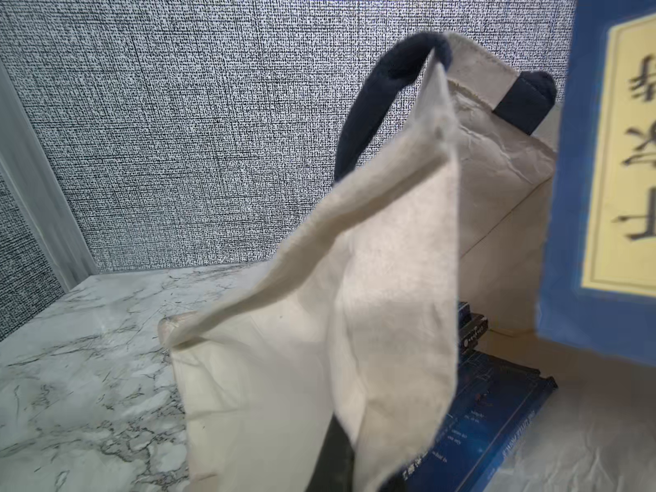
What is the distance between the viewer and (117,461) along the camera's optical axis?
0.242 m

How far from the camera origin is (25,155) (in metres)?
0.477

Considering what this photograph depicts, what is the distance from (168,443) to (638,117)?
0.349 metres

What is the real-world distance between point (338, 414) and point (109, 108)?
58.9 cm

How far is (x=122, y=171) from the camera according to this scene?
0.513 meters

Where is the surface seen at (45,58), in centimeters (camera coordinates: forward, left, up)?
(44.2, 41.2, 25.8)

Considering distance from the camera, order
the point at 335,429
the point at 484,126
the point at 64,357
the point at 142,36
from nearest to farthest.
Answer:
the point at 335,429 < the point at 484,126 < the point at 64,357 < the point at 142,36

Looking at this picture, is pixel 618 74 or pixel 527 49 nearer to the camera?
pixel 618 74

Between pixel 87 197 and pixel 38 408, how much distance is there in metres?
0.356

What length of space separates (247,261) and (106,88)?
1.113 ft

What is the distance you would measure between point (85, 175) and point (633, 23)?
0.670 metres

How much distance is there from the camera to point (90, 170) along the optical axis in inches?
20.03

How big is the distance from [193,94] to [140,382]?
40.4 cm

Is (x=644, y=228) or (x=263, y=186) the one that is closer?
(x=644, y=228)

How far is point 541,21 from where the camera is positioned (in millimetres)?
451

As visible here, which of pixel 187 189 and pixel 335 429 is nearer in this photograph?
pixel 335 429

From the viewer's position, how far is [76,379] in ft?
1.064

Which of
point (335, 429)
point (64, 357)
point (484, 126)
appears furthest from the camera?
point (64, 357)

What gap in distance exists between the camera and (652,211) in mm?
68

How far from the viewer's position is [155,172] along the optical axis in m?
0.516

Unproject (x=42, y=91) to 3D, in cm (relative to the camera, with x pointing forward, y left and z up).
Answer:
(45.8, 43.2, 22.1)

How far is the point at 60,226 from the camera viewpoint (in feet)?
1.727

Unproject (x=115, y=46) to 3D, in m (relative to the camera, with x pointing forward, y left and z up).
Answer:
(0.441, 0.316, 0.279)
